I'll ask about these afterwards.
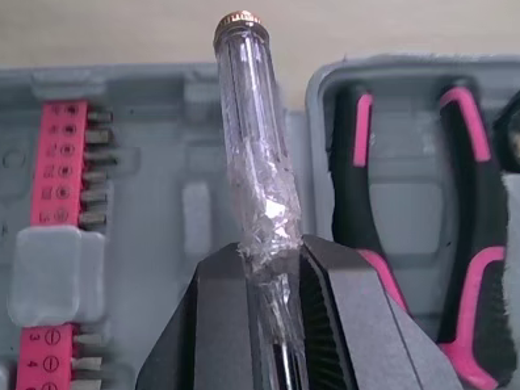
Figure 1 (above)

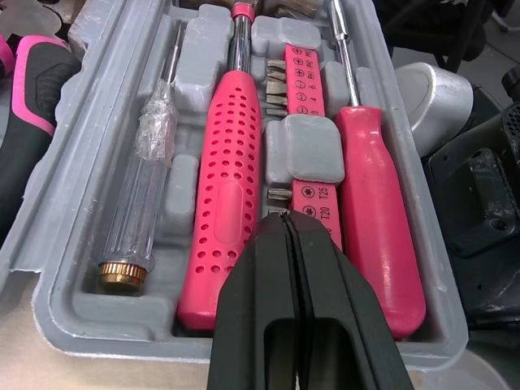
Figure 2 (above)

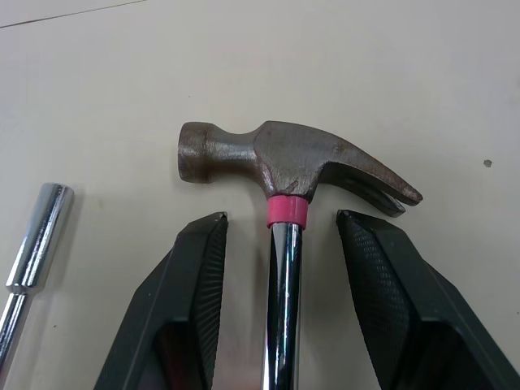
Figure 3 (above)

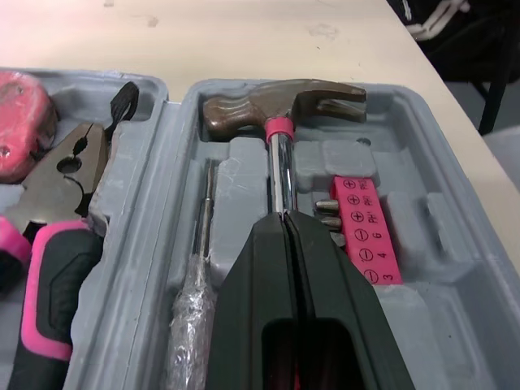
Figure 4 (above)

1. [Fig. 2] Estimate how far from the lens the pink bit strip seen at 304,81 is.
0.133 meters.
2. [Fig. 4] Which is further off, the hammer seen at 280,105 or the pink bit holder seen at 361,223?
The hammer.
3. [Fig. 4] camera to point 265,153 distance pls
0.132 meters.
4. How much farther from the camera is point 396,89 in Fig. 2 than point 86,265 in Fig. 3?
0.033 meters.
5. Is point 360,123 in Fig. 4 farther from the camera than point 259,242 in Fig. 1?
Yes.
